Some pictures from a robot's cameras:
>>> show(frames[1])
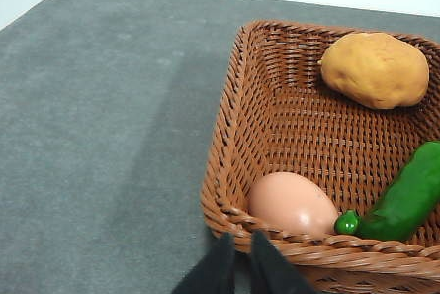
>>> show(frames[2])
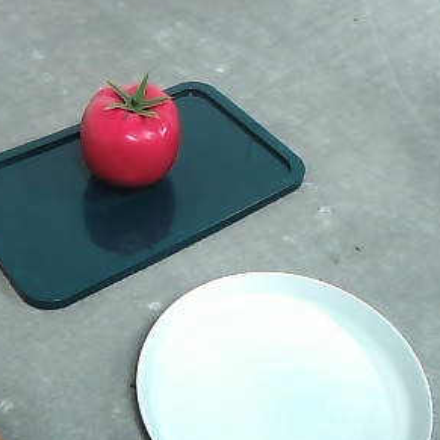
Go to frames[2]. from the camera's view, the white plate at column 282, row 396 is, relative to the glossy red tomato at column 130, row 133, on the right.
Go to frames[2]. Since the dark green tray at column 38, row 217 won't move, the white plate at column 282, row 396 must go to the left in the image to meet it.
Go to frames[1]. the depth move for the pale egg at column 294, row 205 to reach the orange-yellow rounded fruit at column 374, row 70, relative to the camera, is farther
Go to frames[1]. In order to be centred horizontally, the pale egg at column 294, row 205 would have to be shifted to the left.
